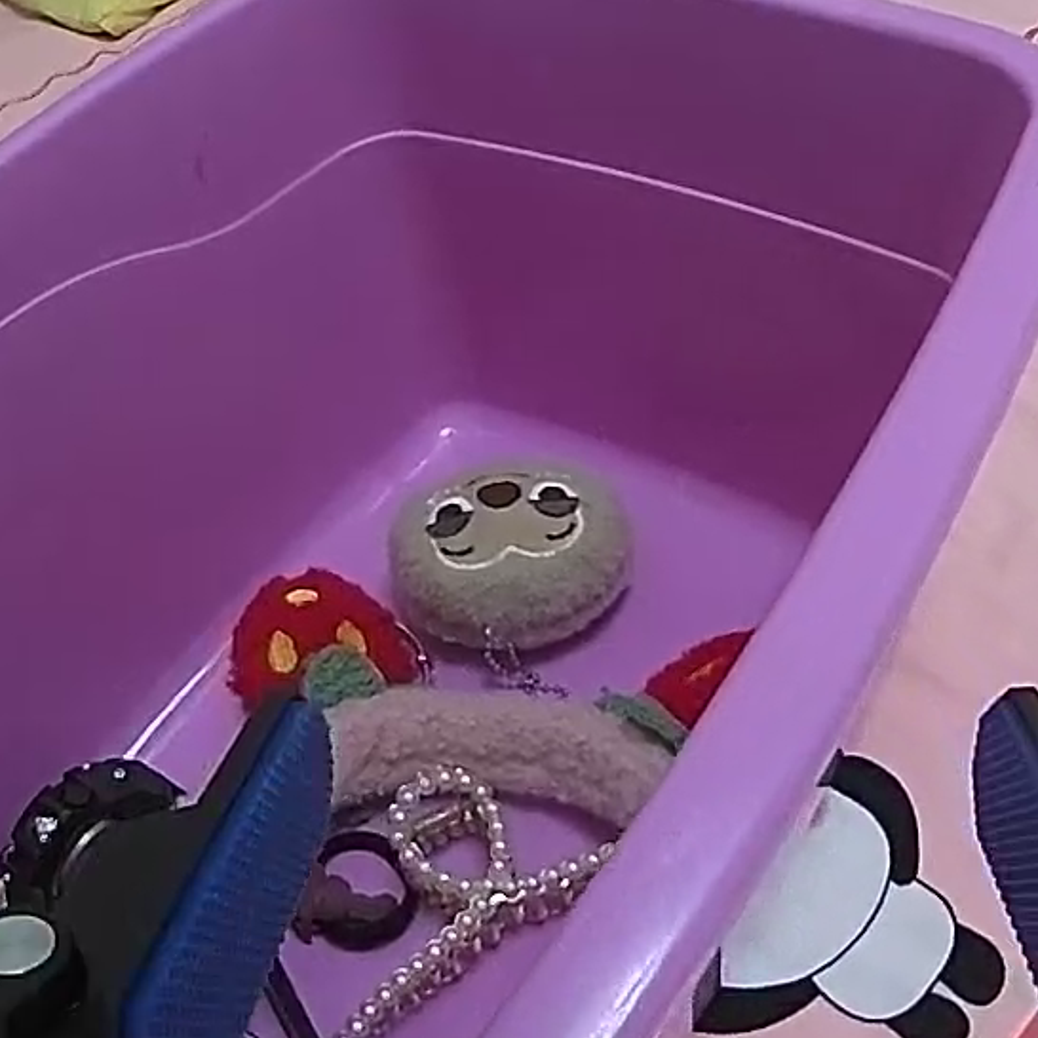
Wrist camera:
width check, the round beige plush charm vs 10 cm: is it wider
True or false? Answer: False
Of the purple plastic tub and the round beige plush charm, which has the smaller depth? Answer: purple plastic tub
